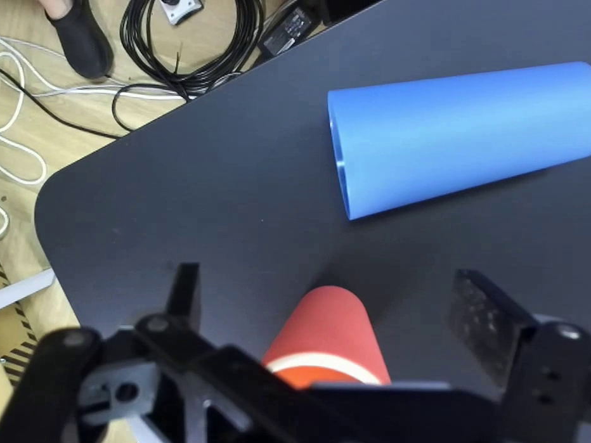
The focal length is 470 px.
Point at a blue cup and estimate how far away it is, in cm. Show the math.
Pixel: (467, 139)
Endpoints: (463, 75), (479, 186)
Span in the image = sqrt((479 - 463)^2 + (186 - 75)^2) = 112 px
Physical span: about 7.0 cm
Depth = focal length * physical span / span in the image = 470 * 7.0 / 112 = 29.4 cm
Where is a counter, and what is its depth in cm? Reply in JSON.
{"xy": [212, 208], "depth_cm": 39.7}
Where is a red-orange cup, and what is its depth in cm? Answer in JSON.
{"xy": [326, 329], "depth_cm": 27.2}
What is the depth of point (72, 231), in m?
0.436
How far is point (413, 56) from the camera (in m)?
0.337
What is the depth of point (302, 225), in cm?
38.1
